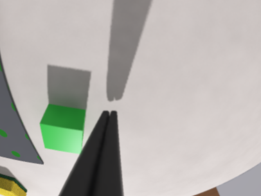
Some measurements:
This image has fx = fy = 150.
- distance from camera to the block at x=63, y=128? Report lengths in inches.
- About 3.3 inches.
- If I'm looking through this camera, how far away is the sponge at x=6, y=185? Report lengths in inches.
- Somewhere near 5.9 inches.
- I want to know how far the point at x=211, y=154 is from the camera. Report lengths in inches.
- Approximately 6.8 inches.
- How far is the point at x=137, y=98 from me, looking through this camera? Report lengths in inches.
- 4.0 inches.
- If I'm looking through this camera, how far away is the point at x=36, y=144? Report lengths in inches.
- Approximately 4.8 inches.
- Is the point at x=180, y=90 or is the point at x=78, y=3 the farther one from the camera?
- The point at x=180, y=90, it's more distant.
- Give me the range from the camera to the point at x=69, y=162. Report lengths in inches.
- The point at x=69, y=162 sits about 5.6 inches away.
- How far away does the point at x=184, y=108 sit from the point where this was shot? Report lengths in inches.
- Roughly 4.5 inches.
